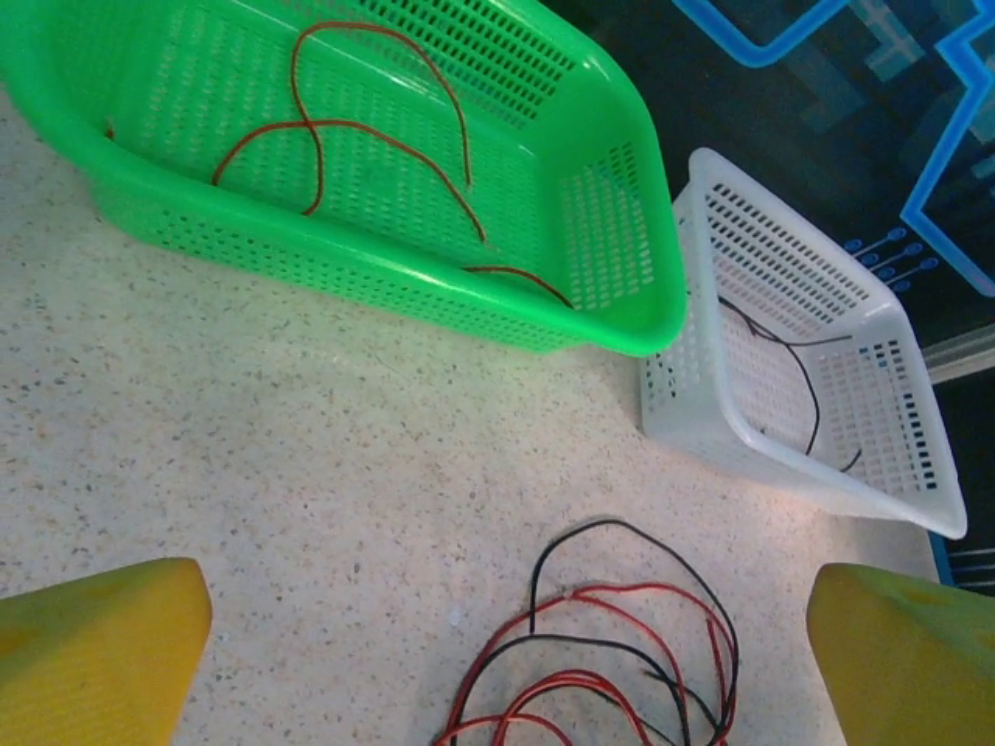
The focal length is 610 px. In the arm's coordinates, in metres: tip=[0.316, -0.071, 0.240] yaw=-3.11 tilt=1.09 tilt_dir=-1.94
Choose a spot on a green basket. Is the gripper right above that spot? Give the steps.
Green basket: at (181, 76)
Where the gripper would land: (188, 649)
Offset right in the picture ≈ -0.076 m
Offset up in the picture ≈ 0.301 m
Picture right, in the arm's axes = (cos(yaw), sin(yaw)) = (cos(-3.11), sin(-3.11)) = (-1.000, -0.032)
Picture up, in the arm's axes = (-sin(yaw), cos(yaw)) = (0.032, -1.000)
Move = offset right × picture right + offset up × picture up = -0.076 × (-1.000, -0.032) + 0.301 × (0.032, -1.000) = (0.086, -0.299) m
Goal = tip + move = (0.316, -0.071) + (0.086, -0.299) = (0.402, -0.370) m
Distance to move = √(0.086² + (-0.299)²) = 0.311 m
Lined up (within 0.02 m)? 0.311 ≥ 0.02, so no
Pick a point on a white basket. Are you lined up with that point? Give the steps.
White basket: at (726, 397)
Where the gripper would land: (188, 649)
Offset right in the picture ≈ 0.258 m
Offset up in the picture ≈ 0.151 m
Picture right, in the arm's axes = (cos(yaw), sin(yaw)) = (cos(-3.11), sin(-3.11)) = (-1.000, -0.032)
Picture up, in the arm's axes = (-sin(yaw), cos(yaw)) = (0.032, -1.000)
Move = offset right × picture right + offset up × picture up = 0.258 × (-1.000, -0.032) + 0.151 × (0.032, -1.000) = (-0.253, -0.159) m
Goal = tip + move = (0.316, -0.071) + (-0.253, -0.159) = (0.063, -0.230) m
Distance to move = √((-0.253)² + (-0.159)²) = 0.299 m
Lined up (within 0.02 m)? 0.299 ≥ 0.02, so no
